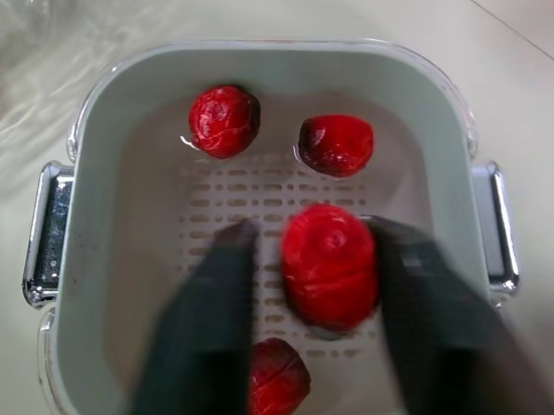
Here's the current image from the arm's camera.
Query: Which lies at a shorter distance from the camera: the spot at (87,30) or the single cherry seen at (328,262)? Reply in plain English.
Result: Should be the single cherry seen at (328,262).
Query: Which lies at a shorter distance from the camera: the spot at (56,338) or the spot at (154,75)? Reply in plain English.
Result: Should be the spot at (56,338).
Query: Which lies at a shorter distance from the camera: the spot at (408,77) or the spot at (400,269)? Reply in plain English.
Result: Should be the spot at (400,269).
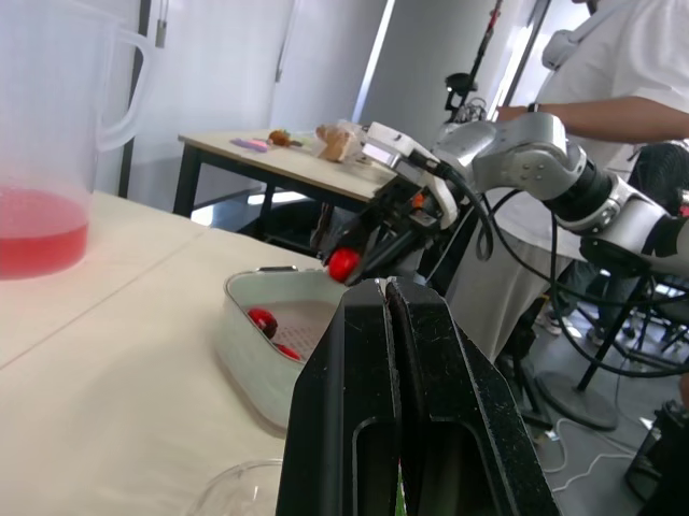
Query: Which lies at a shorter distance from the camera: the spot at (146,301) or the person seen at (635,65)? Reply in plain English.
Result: Should be the spot at (146,301).
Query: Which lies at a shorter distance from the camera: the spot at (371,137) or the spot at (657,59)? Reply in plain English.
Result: Should be the spot at (371,137).
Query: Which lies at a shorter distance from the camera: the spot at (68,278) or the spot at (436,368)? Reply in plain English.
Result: Should be the spot at (436,368).
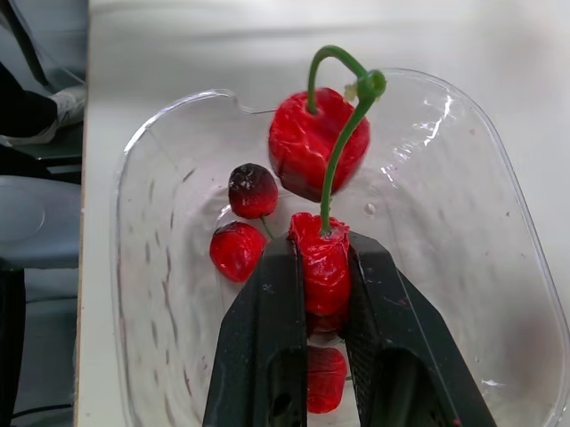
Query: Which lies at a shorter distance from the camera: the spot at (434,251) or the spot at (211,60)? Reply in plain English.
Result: Should be the spot at (434,251).
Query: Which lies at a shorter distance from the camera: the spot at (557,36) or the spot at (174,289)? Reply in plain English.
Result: Should be the spot at (174,289).
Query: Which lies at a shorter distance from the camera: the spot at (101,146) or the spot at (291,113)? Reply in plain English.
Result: Should be the spot at (291,113).
